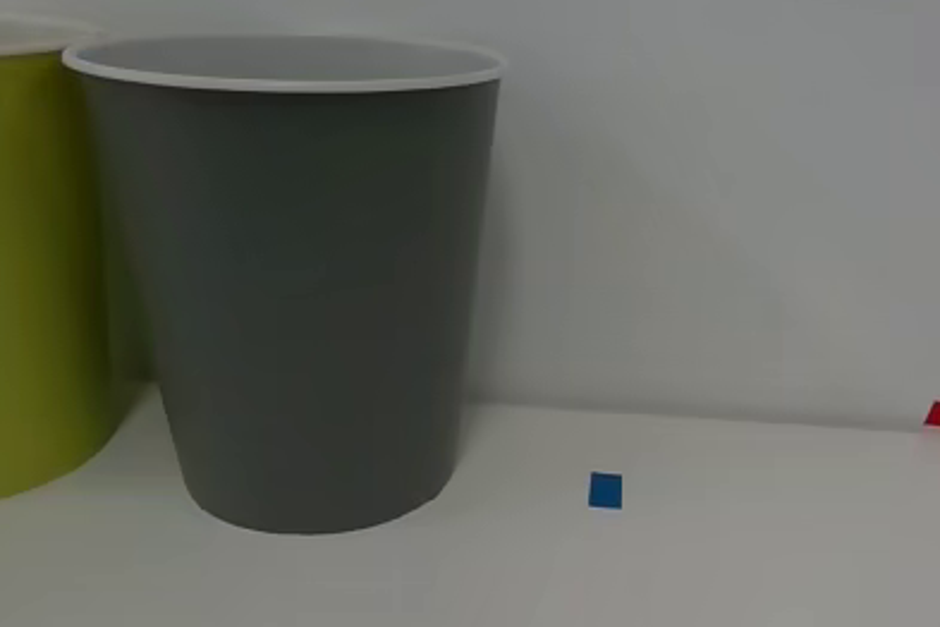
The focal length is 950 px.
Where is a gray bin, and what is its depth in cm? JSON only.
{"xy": [321, 293], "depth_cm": 42.4}
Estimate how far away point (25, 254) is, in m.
0.463
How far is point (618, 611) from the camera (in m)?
0.449
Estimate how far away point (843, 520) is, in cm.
53.4
